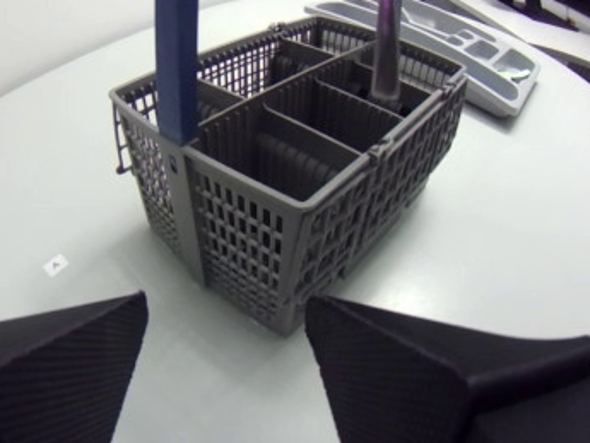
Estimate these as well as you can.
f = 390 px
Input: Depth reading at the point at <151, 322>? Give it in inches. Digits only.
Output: 9.1
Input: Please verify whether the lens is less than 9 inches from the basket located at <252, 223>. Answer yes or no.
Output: yes
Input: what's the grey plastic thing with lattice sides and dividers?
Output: It's a cutlery basket, like the ones used in dishwashers.
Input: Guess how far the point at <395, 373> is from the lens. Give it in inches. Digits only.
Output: 2.6
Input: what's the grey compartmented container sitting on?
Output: It's sitting on a white table.
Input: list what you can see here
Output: A grey cutlery basket with a blue upright and a shiny upright in view, a grey tray behind it, a white table and two black gripper fingers.
